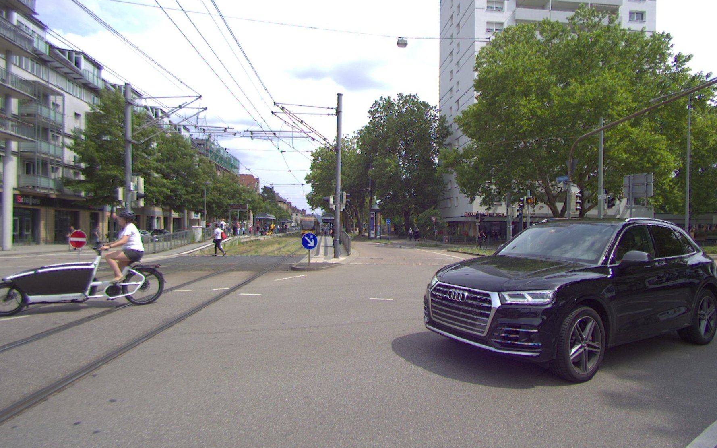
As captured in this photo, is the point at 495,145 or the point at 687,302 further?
the point at 495,145

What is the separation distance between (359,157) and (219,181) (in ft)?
79.3

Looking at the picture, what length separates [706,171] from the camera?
41.7 metres

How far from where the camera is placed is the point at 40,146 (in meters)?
33.3

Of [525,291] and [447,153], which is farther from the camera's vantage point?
[447,153]

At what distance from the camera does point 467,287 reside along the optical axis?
450 cm

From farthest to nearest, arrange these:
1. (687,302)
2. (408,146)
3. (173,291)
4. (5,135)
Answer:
1. (408,146)
2. (5,135)
3. (173,291)
4. (687,302)

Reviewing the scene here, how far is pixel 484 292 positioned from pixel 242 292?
5782 millimetres

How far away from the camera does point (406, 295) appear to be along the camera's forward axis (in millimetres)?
8296

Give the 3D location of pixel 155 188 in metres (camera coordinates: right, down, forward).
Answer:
(-18.91, -3.15, 37.61)

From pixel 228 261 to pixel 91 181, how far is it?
87.3 feet

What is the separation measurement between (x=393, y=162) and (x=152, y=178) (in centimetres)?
2989

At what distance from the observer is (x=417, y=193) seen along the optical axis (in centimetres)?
5885

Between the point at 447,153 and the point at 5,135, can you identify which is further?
the point at 447,153

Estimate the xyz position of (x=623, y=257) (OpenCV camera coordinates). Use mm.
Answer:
(3471, 425, 5082)

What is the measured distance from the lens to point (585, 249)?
569cm

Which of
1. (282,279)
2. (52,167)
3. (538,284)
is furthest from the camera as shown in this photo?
(52,167)

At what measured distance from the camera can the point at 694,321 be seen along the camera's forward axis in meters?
5.31

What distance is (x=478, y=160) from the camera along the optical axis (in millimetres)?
37026

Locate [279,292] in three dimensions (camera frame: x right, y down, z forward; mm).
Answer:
(-1699, 1435, 8679)

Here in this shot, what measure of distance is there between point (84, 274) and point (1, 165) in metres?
33.3

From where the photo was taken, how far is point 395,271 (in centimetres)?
1265

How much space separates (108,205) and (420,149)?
3871 centimetres
